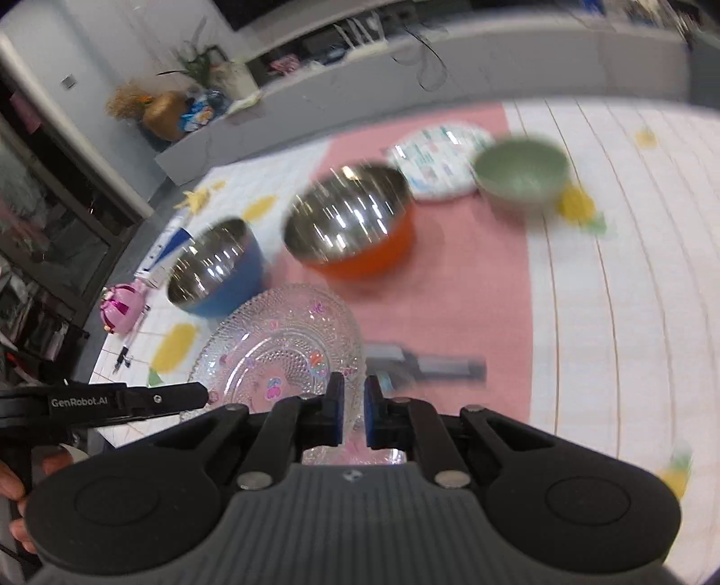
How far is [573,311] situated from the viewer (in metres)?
0.23

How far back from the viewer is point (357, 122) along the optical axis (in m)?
1.44

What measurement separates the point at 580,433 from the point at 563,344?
6.9cm

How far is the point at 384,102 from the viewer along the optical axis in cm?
132.9

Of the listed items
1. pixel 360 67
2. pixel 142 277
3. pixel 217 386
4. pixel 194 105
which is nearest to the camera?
pixel 217 386

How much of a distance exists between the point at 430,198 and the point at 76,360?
2.25 m

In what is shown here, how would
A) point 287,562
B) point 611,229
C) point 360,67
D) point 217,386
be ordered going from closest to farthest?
point 287,562 → point 217,386 → point 611,229 → point 360,67

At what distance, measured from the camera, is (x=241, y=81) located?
1525 millimetres

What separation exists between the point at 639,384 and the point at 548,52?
4.539ft

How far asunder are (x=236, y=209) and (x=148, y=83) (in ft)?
6.85

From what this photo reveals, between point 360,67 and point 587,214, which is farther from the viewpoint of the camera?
point 360,67

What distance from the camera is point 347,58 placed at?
1208mm

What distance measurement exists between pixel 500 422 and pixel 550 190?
0.23 metres

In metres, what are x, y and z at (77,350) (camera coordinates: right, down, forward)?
(-1.796, 0.306, 1.611)

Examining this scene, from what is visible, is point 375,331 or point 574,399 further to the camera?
point 375,331

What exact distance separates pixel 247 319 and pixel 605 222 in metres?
0.32

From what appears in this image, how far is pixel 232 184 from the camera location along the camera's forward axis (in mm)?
622

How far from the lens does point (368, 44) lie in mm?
1218

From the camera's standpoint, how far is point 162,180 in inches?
85.65

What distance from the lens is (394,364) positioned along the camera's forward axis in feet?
0.88

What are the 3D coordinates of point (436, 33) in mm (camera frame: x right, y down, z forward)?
(347, -1152, 1063)

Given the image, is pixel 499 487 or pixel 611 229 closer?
pixel 499 487

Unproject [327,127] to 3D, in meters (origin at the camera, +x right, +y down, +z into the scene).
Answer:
(-0.139, -0.880, 1.522)
